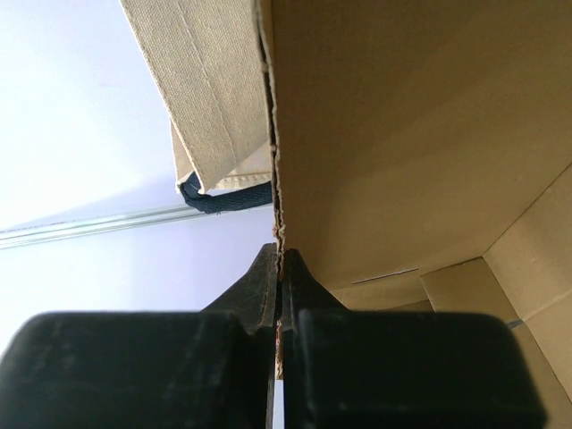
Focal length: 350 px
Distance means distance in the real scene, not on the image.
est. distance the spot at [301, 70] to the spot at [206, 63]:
3.0 inches.
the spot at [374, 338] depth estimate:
1.3 inches.
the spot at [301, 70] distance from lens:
4.2 inches.
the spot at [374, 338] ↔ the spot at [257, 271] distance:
3.2 inches.
